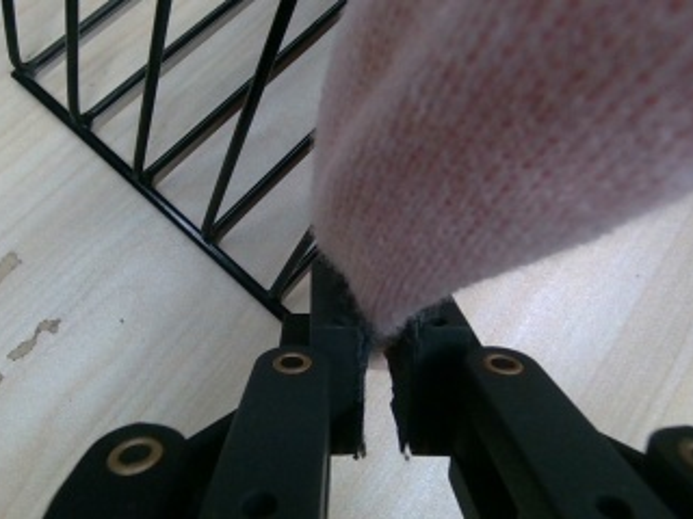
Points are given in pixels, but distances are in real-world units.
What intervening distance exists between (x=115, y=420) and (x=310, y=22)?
0.556ft

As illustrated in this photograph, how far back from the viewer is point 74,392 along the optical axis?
5.82 inches

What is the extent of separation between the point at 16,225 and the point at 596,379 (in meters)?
0.214

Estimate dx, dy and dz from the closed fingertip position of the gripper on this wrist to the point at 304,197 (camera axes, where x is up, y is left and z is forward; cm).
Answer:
(3.1, 2.1, 6.2)

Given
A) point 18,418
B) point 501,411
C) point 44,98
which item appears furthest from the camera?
point 44,98

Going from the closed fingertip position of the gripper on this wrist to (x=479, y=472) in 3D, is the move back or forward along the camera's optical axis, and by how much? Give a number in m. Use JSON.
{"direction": "back", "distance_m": 0.045}

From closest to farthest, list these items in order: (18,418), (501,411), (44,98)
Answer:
(501,411) → (18,418) → (44,98)

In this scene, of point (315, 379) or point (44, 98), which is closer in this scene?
point (315, 379)

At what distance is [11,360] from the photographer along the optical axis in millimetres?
147

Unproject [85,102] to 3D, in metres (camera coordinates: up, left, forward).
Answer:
(0.059, 0.098, 0.172)

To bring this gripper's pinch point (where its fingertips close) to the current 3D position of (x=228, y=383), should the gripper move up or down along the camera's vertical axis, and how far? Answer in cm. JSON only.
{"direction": "down", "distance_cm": 3.4}

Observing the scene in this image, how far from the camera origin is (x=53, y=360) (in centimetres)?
14.9

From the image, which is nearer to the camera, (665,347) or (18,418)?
(18,418)

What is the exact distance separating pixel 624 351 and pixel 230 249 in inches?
5.94

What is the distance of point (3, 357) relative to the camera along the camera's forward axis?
147 mm

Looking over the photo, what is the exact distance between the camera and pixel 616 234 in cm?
19.1

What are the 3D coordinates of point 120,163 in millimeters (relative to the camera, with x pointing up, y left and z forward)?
(35, 82, 166)

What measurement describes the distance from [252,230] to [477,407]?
0.119 metres

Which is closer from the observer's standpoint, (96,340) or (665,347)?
(96,340)

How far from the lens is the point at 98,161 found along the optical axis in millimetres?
167

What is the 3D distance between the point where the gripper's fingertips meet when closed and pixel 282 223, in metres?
0.068

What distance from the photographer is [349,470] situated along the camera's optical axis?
0.509 ft

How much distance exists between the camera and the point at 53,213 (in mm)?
160

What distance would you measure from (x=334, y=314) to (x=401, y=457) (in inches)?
3.73

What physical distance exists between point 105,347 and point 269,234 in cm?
6.7

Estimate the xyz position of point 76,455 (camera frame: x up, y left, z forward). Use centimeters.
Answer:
(-6.2, 8.5, 14.4)

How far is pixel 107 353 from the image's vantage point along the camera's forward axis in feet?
0.499
